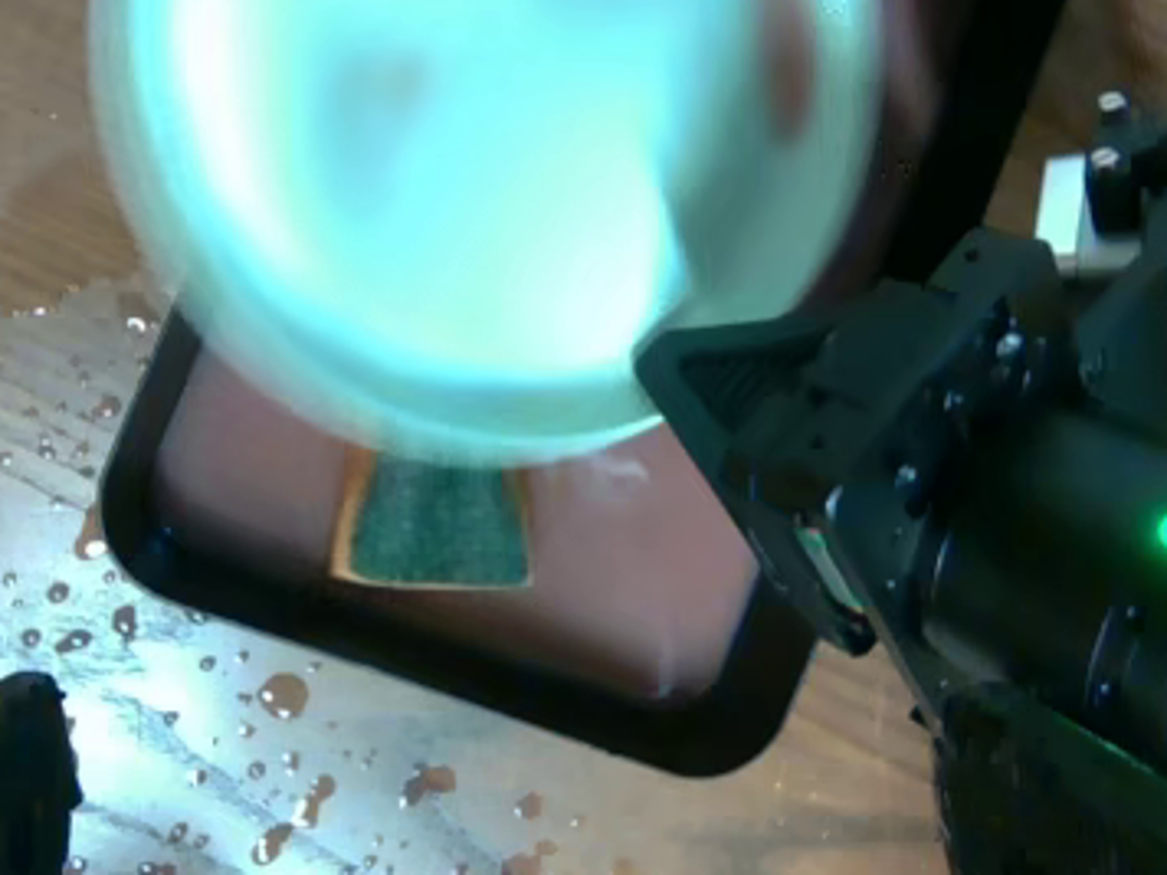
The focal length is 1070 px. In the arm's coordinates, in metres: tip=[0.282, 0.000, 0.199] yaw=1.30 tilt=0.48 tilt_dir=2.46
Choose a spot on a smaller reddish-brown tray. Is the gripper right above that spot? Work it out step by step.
Smaller reddish-brown tray: at (598, 571)
Going straight down, the gripper lands at: (353, 464)
Gap right in the image ≈ 0.071 m
Gap up in the image ≈ -0.033 m
Image right, in the arm's axes = (cos(yaw), sin(yaw)) = (cos(1.30), sin(1.30)) = (0.267, 0.964)
Image up, in the arm's axes = (-sin(yaw), cos(yaw)) = (-0.964, 0.267)
Move = gap right × image right + gap up × image up = 0.071 × (0.267, 0.964) + (-0.033) × (-0.964, 0.267) = (0.051, 0.060) m
Target = tip + move = (0.282, 0.000) + (0.051, 0.060) = (0.333, 0.060) m
Distance to move = √(0.051² + 0.060²) = 0.079 m
Lined up (within 0.02 m)? 0.079 ≥ 0.02, so no
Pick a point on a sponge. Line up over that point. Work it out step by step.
Sponge: at (434, 522)
Going straight down, the gripper lands at: (353, 464)
Gap right in the image ≈ 0.022 m
Gap up in the image ≈ -0.015 m
Image right, in the arm's axes = (cos(yaw), sin(yaw)) = (cos(1.30), sin(1.30)) = (0.267, 0.964)
Image up, in the arm's axes = (-sin(yaw), cos(yaw)) = (-0.964, 0.267)
Move = gap right × image right + gap up × image up = 0.022 × (0.267, 0.964) + (-0.015) × (-0.964, 0.267) = (0.020, 0.017) m
Target = tip + move = (0.282, 0.000) + (0.020, 0.017) = (0.302, 0.017) m
Distance to move = √(0.020² + 0.017²) = 0.026 m
Lined up before moving (within 0.02 m)? 0.026 ≥ 0.02, so no
